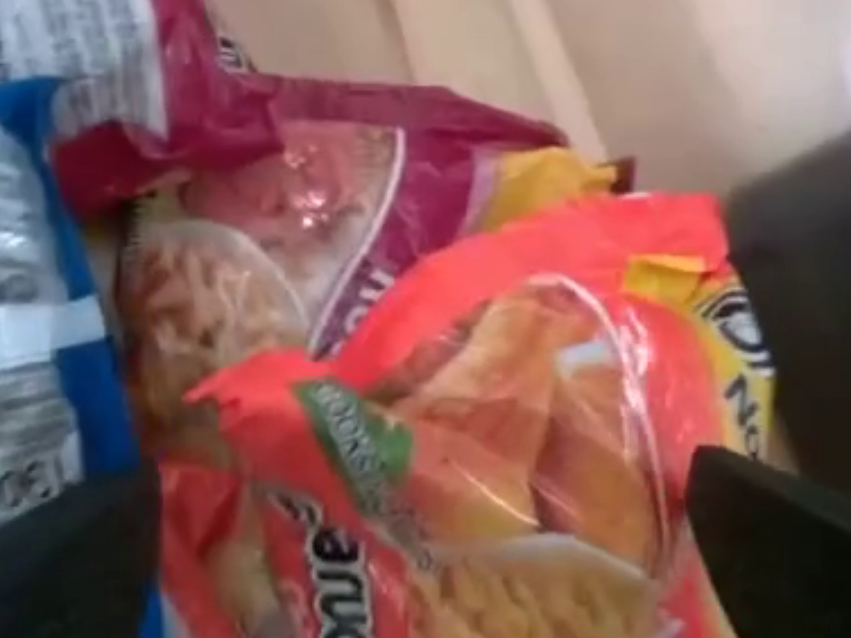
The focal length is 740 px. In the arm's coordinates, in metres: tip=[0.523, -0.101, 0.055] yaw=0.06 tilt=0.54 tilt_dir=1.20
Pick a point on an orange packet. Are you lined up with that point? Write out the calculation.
Orange packet: at (471, 532)
Where the gripper would land: (427, 498)
Gap right in the picture ≈ 0.005 m
Gap up in the picture ≈ -0.004 m
Picture right, in the arm's axes = (cos(yaw), sin(yaw)) = (cos(0.06), sin(0.06)) = (0.998, 0.060)
Picture up, in the arm's axes = (-sin(yaw), cos(yaw)) = (-0.060, 0.998)
Move = gap right * picture right + gap up * picture up = 0.005 * (0.998, 0.060) + (-0.004) * (-0.060, 0.998) = (0.005, -0.004) m
New position = tip + move = (0.523, -0.101) + (0.005, -0.004) = (0.528, -0.105) m
Length of the move = sqrt(0.005^2 + (-0.004)^2) = 0.006 m
Lined up (within 0.02 m)? 0.006 < 0.02, so yes
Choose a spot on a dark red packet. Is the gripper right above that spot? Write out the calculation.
Dark red packet: at (293, 191)
Where the gripper would land: (427, 498)
Gap right in the picture ≈ -0.018 m
Gap up in the picture ≈ 0.055 m
Picture right, in the arm's axes = (cos(yaw), sin(yaw)) = (cos(0.06), sin(0.06)) = (0.998, 0.060)
Picture up, in the arm's axes = (-sin(yaw), cos(yaw)) = (-0.060, 0.998)
Move = gap right * picture right + gap up * picture up = -0.018 * (0.998, 0.060) + 0.055 * (-0.060, 0.998) = (-0.021, 0.054) m
New position = tip + move = (0.523, -0.101) + (-0.021, 0.054) = (0.502, -0.047) m
Length of the move = sqrt((-0.021)^2 + 0.054^2) = 0.058 m
Lined up (within 0.02 m)? 0.058 >= 0.02, so no
